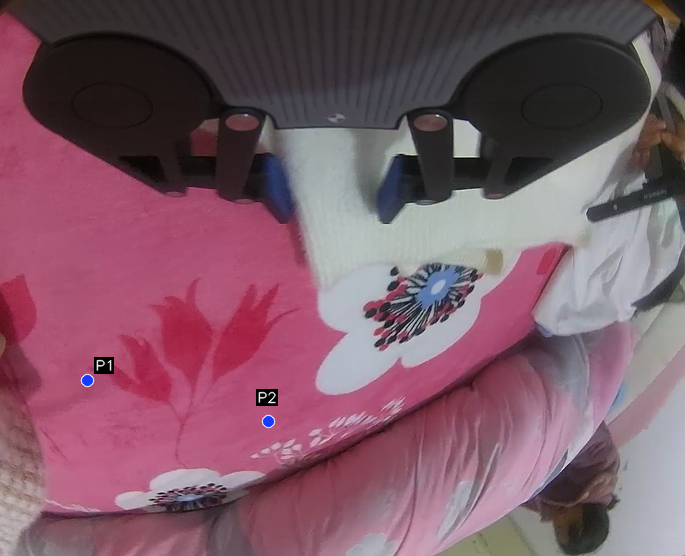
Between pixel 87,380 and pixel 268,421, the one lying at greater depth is pixel 268,421.
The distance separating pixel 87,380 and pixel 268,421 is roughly 18.3 cm.
